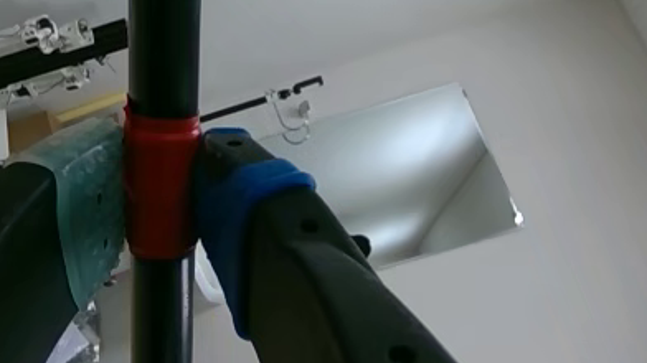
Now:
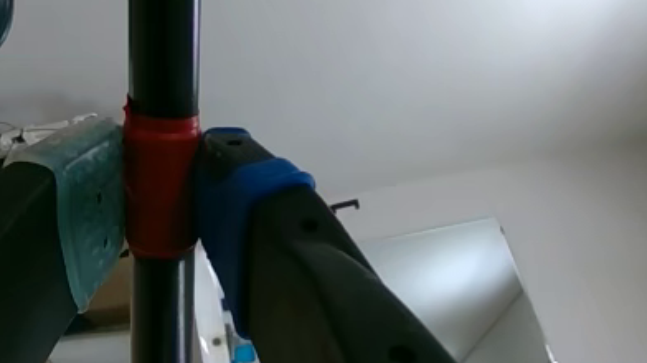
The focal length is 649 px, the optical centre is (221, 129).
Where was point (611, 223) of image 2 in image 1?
[568, 77]
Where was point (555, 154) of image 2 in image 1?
[513, 14]
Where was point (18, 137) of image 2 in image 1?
out of view
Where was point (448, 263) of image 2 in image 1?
[413, 131]
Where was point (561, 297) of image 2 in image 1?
[523, 153]
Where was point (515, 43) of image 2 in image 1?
out of view
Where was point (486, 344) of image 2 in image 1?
[453, 203]
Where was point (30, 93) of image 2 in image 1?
out of view
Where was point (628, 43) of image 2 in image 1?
out of view
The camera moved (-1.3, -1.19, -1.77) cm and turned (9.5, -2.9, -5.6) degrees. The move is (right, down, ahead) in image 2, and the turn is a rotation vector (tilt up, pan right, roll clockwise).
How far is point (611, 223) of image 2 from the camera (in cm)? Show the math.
Same point in image 1: (568, 77)
Lens distortion: small
With the camera's turn undone = (568, 77) rotated by (-9.5, 2.9, 5.6) degrees = (612, 222)
Parallax in x = 612 - 611 = 1 px, too small to triangulate
Depth by eye ~ 214.5 cm
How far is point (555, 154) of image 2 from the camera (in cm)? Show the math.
Same point in image 1: (513, 14)
Lens distortion: small
With the camera's turn undone = (513, 14) rotated by (-9.5, 2.9, 5.6) degrees = (554, 152)
Parallax in y = 152 - 154 = -2 px, too small to triangulate
Depth by eye ~ 227.7 cm
